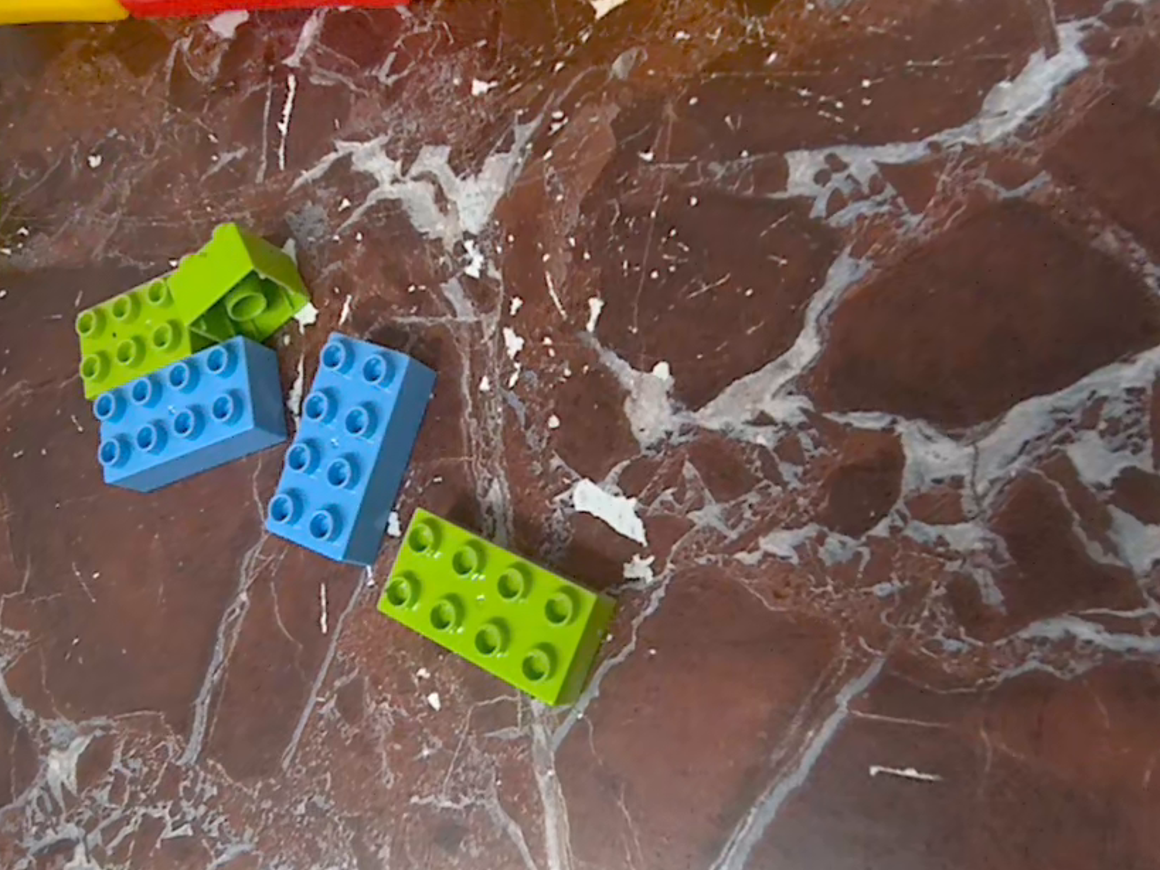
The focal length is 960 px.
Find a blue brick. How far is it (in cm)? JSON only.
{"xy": [359, 422], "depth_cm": 30.1}
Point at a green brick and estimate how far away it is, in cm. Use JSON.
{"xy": [500, 611], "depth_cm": 27.5}
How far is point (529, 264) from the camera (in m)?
0.311
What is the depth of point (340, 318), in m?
0.335
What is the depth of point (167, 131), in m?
0.377
